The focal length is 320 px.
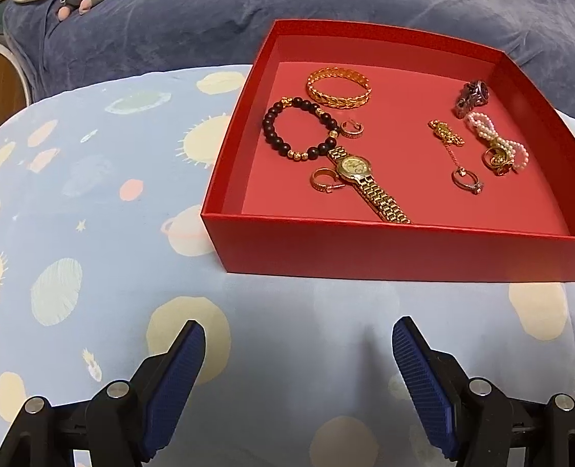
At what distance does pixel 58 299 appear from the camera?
0.16 meters

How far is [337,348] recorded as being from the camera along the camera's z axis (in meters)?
0.14

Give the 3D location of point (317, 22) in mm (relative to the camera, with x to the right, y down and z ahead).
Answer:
(26, -201, 252)

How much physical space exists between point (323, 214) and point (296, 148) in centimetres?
5.9

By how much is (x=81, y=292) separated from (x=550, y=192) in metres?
0.34

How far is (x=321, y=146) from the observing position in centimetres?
20.6

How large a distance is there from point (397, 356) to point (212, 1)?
808 millimetres

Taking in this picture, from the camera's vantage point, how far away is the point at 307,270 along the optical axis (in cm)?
15.3

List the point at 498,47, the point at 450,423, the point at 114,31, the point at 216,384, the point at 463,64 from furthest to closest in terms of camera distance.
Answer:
the point at 114,31, the point at 498,47, the point at 463,64, the point at 216,384, the point at 450,423

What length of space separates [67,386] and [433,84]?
0.38 m

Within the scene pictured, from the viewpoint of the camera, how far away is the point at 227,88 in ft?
0.88

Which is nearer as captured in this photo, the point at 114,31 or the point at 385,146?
the point at 385,146

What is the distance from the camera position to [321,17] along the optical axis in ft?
1.95

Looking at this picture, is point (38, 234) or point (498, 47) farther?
point (498, 47)

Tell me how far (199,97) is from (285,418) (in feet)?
0.85

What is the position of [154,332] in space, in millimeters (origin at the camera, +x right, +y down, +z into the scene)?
(-68, 50, 147)

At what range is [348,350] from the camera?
0.14m

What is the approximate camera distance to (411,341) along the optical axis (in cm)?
9.5

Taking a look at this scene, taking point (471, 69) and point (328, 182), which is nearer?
point (328, 182)

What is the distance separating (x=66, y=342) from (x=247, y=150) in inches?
6.34

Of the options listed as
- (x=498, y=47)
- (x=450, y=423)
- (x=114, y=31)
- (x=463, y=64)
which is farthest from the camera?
(x=114, y=31)

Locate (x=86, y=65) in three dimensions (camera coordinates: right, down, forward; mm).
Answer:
(-595, -497, 699)

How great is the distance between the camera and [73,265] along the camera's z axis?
0.17 meters
